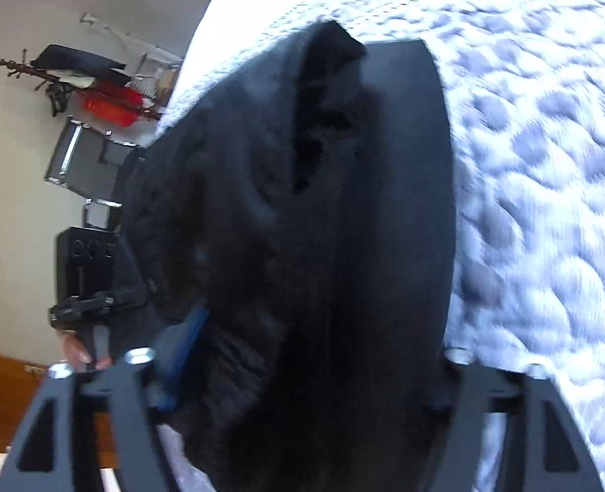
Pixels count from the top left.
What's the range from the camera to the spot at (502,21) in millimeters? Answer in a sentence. From where the picture was taken, the spot at (502,21) is about 106 mm away.
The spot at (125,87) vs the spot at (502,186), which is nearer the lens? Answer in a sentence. Between the spot at (125,87) and the spot at (502,186), the one more in the foreground is the spot at (502,186).
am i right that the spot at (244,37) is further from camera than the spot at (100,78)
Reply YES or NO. NO.
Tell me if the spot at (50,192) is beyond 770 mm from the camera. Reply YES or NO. YES.
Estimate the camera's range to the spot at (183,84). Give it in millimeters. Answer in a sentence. The distance between the lens and the spot at (183,84) is 685 mm.
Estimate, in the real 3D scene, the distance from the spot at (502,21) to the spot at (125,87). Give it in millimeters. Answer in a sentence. The distance separating the spot at (502,21) and the spot at (125,87) is roughly 2408 mm.
